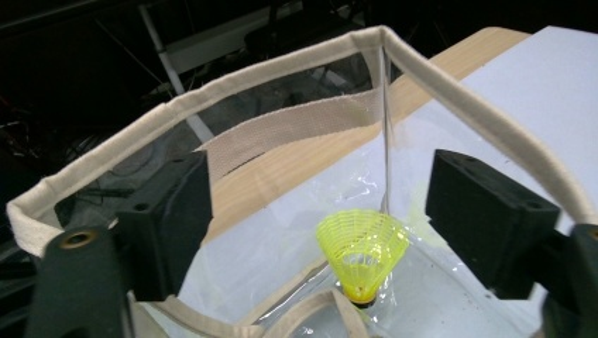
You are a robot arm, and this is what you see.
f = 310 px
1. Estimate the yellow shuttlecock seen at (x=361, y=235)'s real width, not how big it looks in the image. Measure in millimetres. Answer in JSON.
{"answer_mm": 60}
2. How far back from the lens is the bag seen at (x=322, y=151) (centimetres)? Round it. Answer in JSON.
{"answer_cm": 39}
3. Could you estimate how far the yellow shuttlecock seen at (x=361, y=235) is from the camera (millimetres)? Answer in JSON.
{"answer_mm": 236}
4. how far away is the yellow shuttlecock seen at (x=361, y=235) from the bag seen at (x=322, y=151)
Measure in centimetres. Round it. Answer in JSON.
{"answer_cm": 17}
